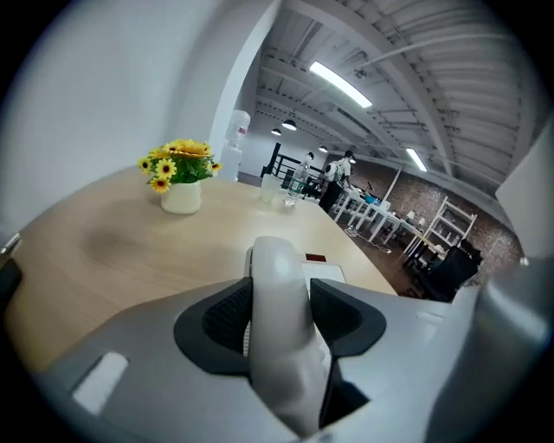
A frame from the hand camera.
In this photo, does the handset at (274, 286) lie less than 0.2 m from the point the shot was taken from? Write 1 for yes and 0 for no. 1
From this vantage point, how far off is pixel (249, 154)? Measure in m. 5.17 m
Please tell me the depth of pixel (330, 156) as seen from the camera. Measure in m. 5.18 m
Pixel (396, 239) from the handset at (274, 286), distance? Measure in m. 5.31 m
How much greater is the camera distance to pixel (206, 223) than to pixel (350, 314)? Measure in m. 0.24 m
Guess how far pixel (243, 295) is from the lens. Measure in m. 0.08 m
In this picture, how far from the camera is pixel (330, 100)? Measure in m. 2.49 m
